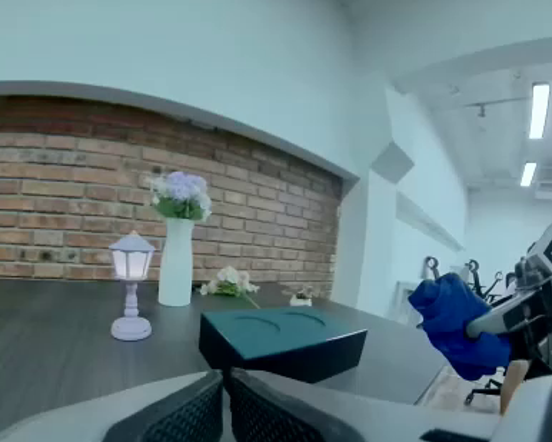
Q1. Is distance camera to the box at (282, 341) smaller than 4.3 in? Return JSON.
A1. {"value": false}

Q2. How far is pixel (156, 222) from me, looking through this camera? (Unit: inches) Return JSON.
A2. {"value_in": 29.1}

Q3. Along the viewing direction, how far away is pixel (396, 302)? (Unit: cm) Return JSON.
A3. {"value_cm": 210.9}

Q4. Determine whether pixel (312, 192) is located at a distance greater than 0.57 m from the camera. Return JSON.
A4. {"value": true}

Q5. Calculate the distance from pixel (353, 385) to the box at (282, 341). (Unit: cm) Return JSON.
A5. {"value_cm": 14.1}

